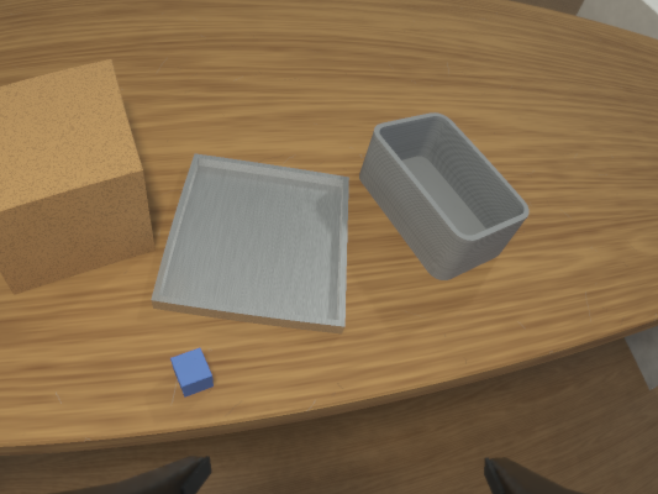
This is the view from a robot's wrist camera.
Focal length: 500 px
For this image, determine the depth of the box at pixel [57, 177]. Use cm.
=> 30.9
depth from camera for the tray at pixel [258, 246]
Use cm.
=> 42.2
Which is at less depth: the bin at pixel [449, 185] or pixel [454, 415]?
=> bin at pixel [449, 185]
How far away from the viewer does pixel [241, 64] sit (cm)?
=> 57.8
Tell which is farther away: the block at pixel [191, 372] or pixel [466, 22].
=> pixel [466, 22]
what depth is pixel [140, 418] at
Use cm.
=> 32.1
How far away from the viewer does pixel [320, 56] sit (cm)?
=> 61.9
